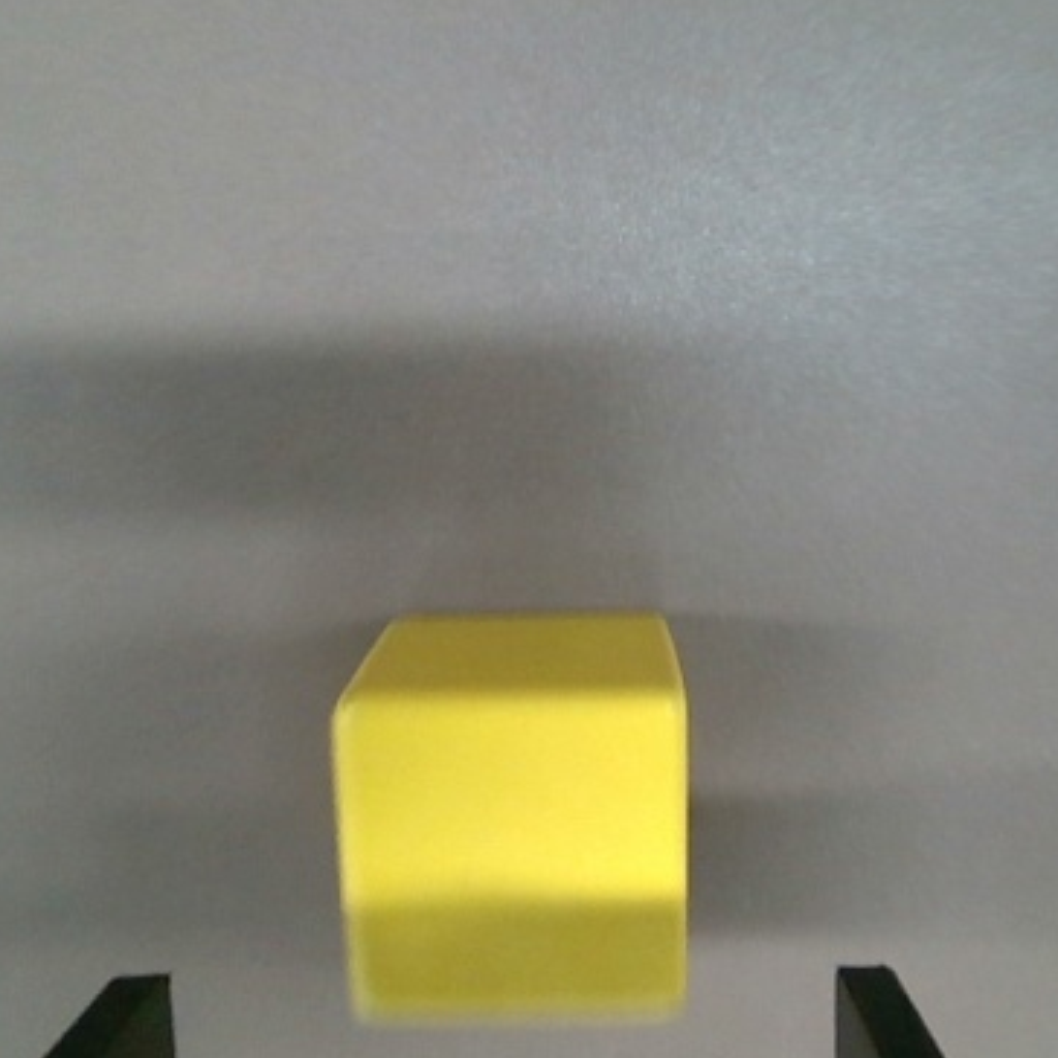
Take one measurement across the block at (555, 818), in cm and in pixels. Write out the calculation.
Actual span ≈ 4.7 cm
Endpoints: (335, 818), (687, 818)
Span in the image = 687 - 335 = 352 px
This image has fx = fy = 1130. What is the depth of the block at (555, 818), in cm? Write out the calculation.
Depth = focal length × actual span / span in the image = 1130 × 4.7 / 352 = 15.1 cm
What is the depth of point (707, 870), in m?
0.207
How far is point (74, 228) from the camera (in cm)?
18.4
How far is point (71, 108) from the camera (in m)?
0.180
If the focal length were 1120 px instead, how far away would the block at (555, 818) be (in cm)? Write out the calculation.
Depth = focal length × actual span / span in the image = 1120 × 4.7 / 352 = 15.0 cm
